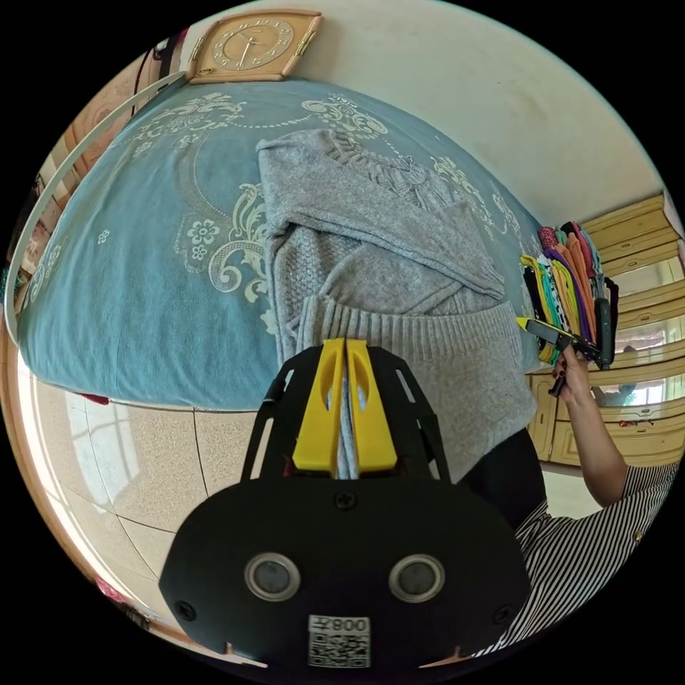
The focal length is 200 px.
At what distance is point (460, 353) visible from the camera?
8.26 inches

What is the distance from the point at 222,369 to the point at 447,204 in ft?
1.27

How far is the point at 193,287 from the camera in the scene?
13.0cm

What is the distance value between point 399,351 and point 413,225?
15.4cm

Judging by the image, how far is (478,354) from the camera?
8.75 inches

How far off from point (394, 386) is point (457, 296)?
0.20 meters

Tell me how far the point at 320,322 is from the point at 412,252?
12.5cm

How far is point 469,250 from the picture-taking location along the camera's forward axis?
241 millimetres

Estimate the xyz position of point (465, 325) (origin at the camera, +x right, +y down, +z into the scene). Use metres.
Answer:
(0.149, -0.026, 0.220)

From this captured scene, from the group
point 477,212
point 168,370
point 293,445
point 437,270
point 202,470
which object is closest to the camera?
point 293,445

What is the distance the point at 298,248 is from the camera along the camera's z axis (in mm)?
154

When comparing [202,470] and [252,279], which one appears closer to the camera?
[252,279]

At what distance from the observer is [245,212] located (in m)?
0.15

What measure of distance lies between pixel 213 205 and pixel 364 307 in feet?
0.59

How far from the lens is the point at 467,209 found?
27.6cm

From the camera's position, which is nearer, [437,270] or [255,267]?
[255,267]

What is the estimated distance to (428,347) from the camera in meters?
0.19

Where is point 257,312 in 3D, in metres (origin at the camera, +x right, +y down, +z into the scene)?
(-0.069, -0.026, 0.148)

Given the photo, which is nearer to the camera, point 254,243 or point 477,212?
point 254,243

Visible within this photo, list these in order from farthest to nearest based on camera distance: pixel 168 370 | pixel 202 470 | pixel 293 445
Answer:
pixel 202 470 → pixel 168 370 → pixel 293 445

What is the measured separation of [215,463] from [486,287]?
2.432 feet

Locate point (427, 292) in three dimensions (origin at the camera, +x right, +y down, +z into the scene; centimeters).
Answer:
(8.8, -5.7, 19.8)

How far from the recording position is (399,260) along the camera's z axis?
192 mm
